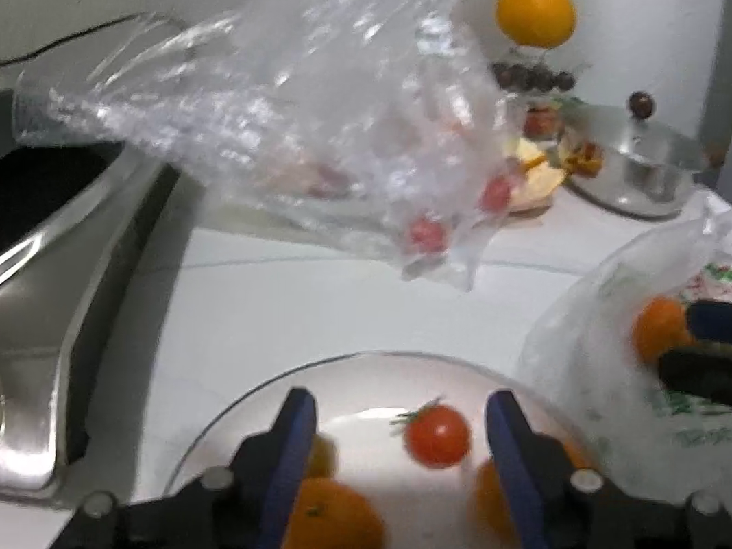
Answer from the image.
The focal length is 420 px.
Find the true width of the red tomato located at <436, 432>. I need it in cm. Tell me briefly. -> 2.7 cm wide.
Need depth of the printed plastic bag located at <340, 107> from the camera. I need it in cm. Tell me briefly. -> 23.6 cm from the camera.
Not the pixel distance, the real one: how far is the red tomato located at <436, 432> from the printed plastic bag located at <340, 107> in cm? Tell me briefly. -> Straight line: 19.2 cm.
